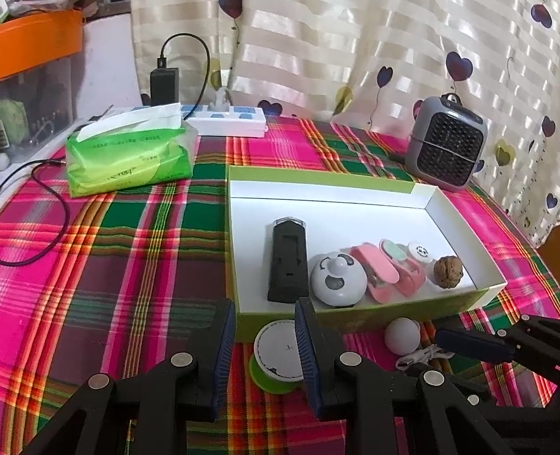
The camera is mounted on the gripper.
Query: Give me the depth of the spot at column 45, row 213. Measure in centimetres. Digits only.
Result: 20.0
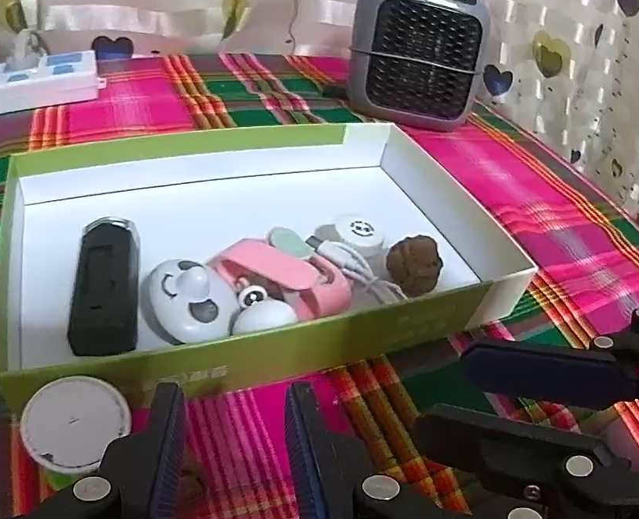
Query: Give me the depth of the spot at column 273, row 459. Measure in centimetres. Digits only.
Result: 16.3
